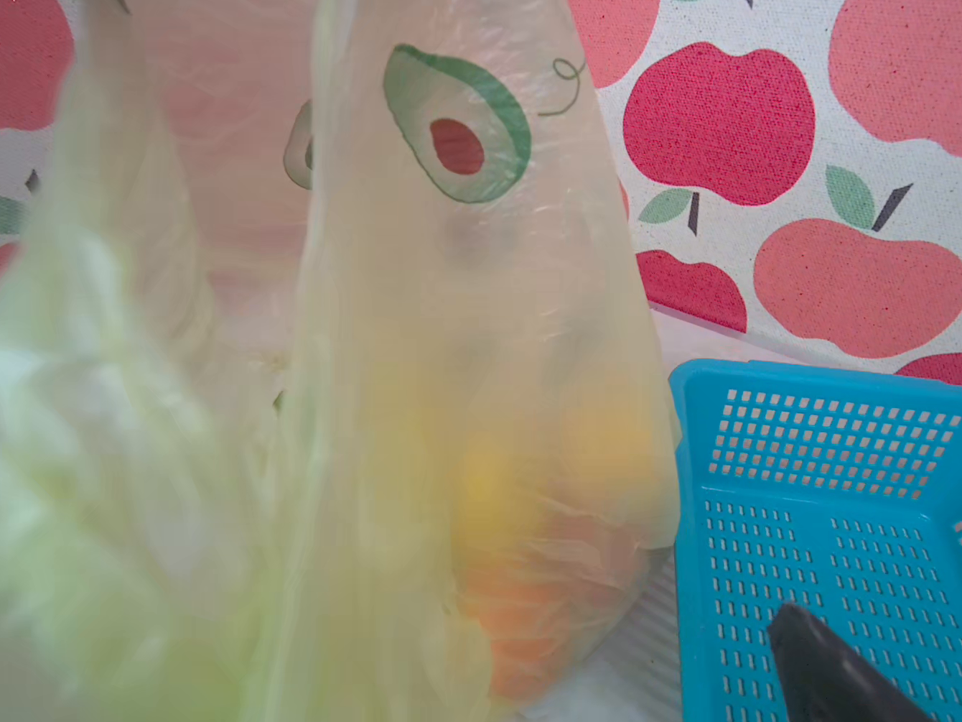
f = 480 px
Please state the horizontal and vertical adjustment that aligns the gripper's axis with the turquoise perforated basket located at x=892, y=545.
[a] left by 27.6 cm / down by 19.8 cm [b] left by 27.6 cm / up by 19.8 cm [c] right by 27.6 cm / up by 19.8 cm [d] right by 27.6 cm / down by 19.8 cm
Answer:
d
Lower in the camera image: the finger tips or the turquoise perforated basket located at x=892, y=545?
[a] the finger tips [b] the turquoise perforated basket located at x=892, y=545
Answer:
a
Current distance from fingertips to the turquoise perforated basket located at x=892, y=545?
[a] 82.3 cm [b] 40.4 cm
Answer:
b
